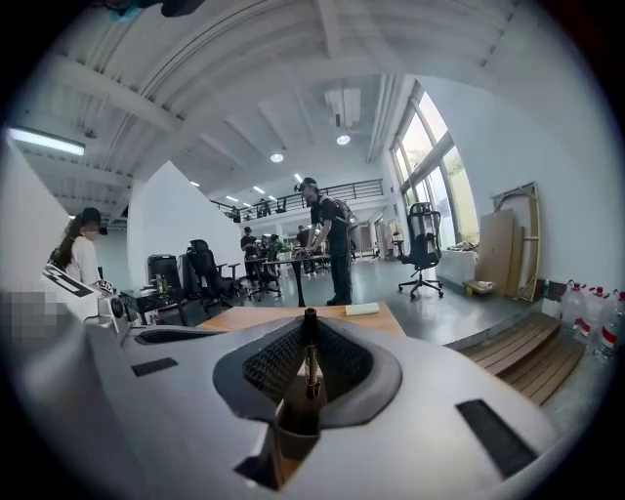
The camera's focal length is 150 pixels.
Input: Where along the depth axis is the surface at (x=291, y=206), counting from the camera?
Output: Estimated at 6777 millimeters.
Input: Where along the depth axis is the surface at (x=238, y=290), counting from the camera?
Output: Estimated at 2937 millimeters.
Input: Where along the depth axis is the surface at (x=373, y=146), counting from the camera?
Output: Estimated at 4880 millimeters.
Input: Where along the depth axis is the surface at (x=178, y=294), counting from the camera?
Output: Estimated at 1272 millimeters.
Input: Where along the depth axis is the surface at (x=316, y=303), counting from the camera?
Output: Estimated at 2206 millimeters.
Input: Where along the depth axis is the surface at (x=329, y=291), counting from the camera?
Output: Estimated at 2693 millimeters.
